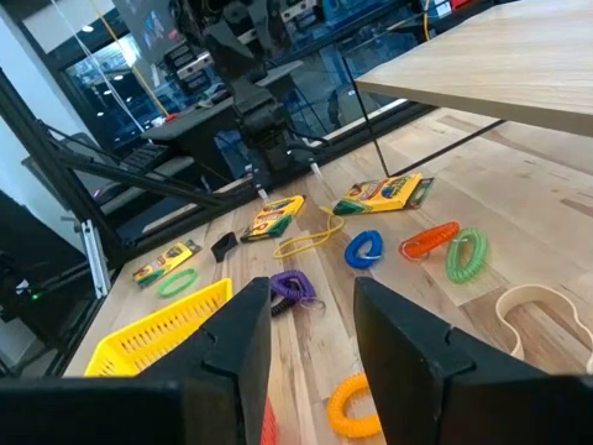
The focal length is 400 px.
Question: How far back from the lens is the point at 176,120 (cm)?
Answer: 128

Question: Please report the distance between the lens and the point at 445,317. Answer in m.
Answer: 0.31

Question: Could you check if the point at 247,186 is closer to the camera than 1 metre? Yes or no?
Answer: yes

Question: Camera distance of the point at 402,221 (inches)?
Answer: 18

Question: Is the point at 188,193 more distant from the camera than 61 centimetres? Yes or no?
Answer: yes

